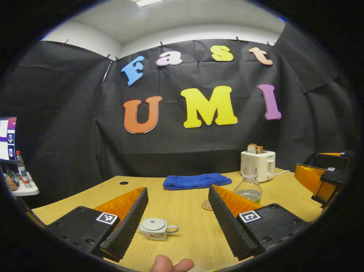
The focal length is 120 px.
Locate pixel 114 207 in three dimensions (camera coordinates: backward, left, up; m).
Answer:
(-0.080, 0.061, -0.074)

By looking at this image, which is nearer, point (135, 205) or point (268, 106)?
point (135, 205)

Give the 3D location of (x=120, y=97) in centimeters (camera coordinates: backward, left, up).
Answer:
(-82.8, 48.8, 35.2)

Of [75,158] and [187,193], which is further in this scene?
[75,158]

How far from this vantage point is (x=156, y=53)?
842mm

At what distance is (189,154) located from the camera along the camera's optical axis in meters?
0.693

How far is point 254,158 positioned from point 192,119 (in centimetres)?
43.3

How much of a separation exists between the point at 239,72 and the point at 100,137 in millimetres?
1201

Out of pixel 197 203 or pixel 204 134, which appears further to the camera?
pixel 204 134

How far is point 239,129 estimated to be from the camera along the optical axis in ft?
2.216

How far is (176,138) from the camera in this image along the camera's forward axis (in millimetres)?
718

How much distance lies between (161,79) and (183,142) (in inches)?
21.98

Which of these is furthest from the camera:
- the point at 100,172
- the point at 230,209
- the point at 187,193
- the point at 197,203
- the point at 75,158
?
the point at 100,172

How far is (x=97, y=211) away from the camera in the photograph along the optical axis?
0.060m

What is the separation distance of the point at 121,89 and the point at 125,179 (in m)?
0.782

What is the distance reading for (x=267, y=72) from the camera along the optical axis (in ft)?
2.238

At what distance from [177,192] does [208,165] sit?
11.34 inches

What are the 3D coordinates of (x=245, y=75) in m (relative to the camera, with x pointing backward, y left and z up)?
(-0.694, -0.471, 0.513)

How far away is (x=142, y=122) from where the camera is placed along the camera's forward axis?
2.533 ft

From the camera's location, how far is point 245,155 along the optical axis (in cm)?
54.8

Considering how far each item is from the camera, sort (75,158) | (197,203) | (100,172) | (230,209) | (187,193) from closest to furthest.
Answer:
1. (230,209)
2. (197,203)
3. (187,193)
4. (75,158)
5. (100,172)

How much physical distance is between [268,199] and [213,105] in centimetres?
63.2

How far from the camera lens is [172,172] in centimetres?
70.6
